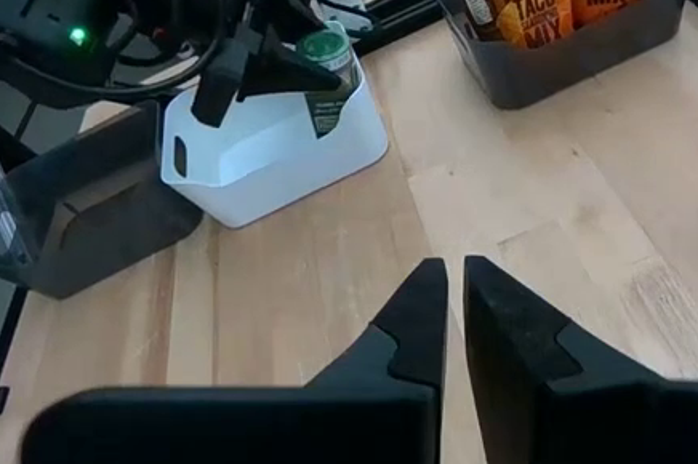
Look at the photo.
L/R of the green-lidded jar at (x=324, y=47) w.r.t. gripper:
left
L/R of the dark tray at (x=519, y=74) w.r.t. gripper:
right
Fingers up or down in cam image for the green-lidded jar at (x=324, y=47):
up
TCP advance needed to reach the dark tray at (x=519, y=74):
33.9cm
